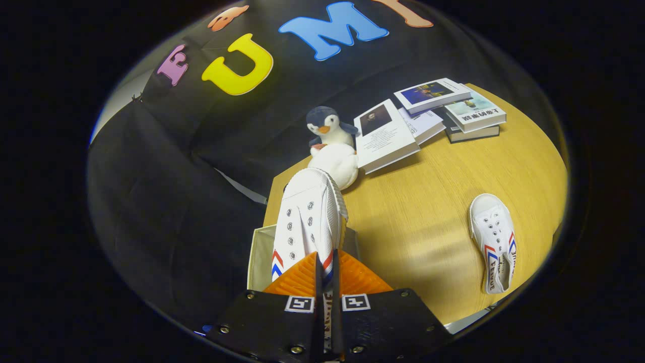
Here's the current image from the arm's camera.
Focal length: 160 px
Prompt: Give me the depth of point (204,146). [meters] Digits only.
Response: 0.702

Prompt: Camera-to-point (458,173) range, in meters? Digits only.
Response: 0.291

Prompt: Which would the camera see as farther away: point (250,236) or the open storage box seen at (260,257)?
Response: point (250,236)

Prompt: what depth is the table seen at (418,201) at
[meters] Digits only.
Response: 0.328

